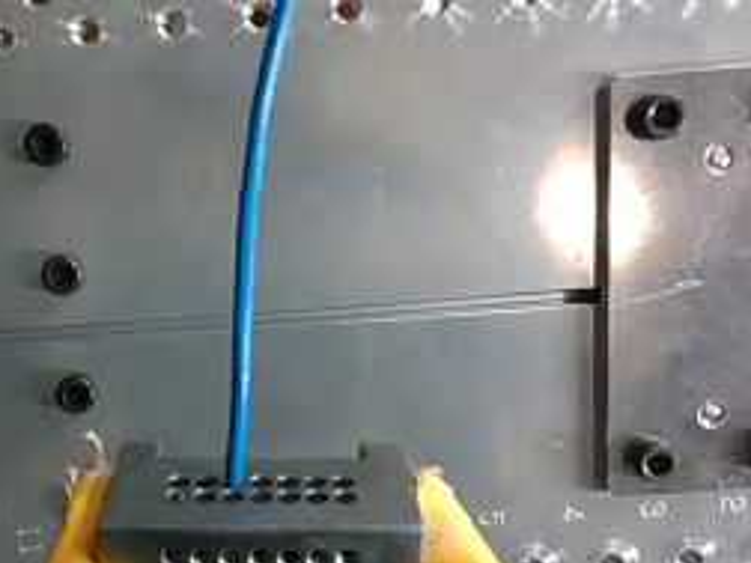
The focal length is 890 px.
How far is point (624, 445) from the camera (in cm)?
22.3
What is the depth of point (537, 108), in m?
0.21
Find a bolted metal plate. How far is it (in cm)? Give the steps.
Position in the image: (716, 186)
Endpoints: (716, 71), (722, 488)
Span in the image = sqrt((722 - 716)**2 + (488 - 71)**2) = 417 px
Physical span ~ 9.9 cm
Depth = focal length * physical span / span in the image = 890 * 9.9 / 417 = 21.1 cm
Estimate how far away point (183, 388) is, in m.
0.23
